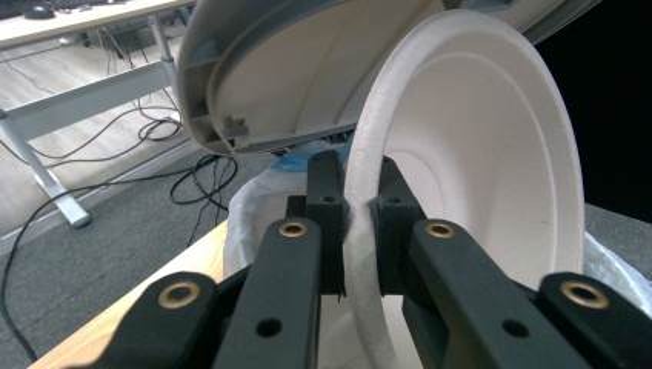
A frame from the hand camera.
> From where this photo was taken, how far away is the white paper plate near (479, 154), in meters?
I'd estimate 0.191 m.
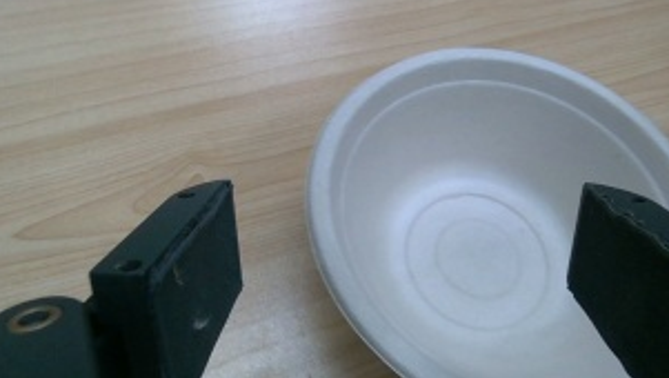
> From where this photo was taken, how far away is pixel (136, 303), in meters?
I'd estimate 0.073 m.
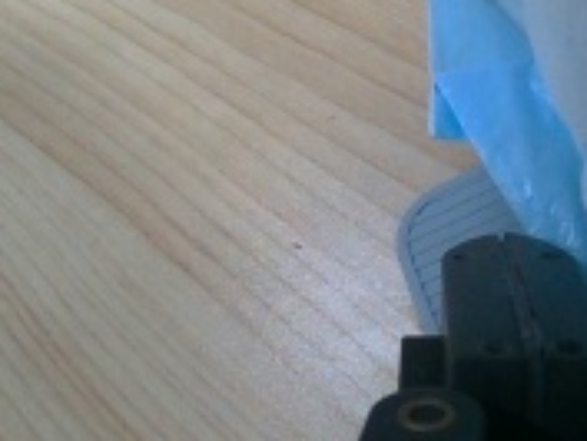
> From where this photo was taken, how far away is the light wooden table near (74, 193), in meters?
I'd estimate 0.176 m.
